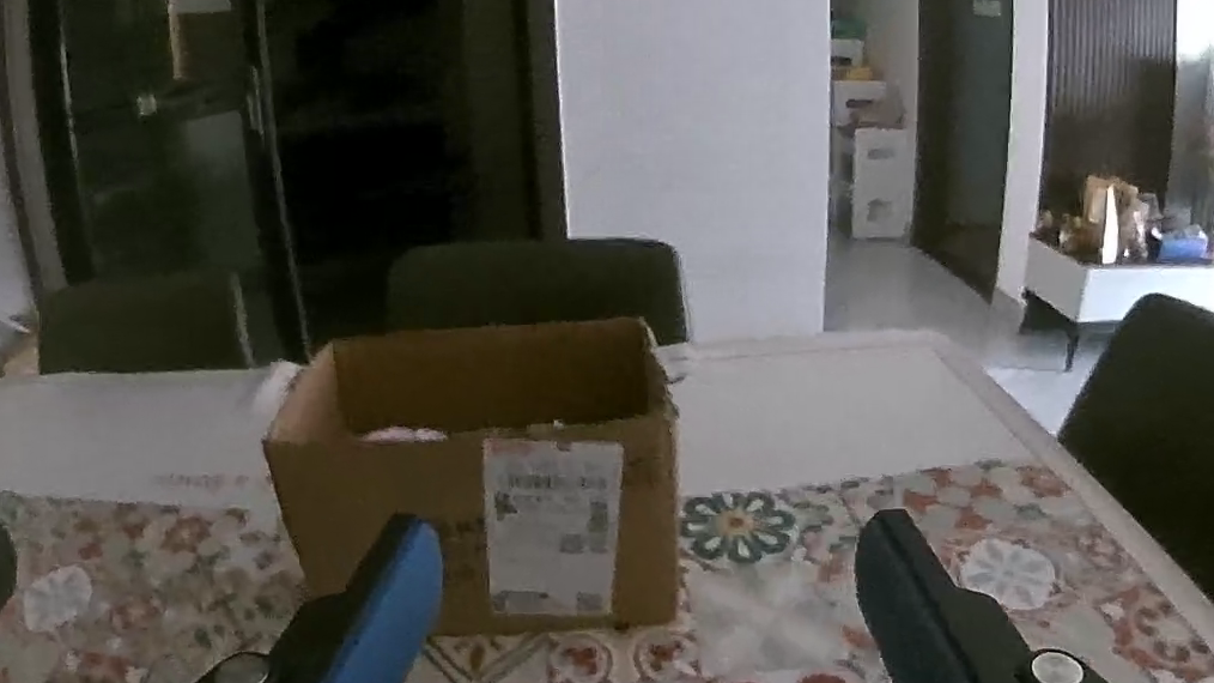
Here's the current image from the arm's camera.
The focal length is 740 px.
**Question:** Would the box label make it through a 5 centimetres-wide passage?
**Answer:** Nope.

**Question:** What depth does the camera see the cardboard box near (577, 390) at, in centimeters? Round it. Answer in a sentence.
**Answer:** I'd estimate 53 centimetres.

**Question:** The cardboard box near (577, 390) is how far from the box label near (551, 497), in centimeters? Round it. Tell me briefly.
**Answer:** Looks like 14 centimetres.

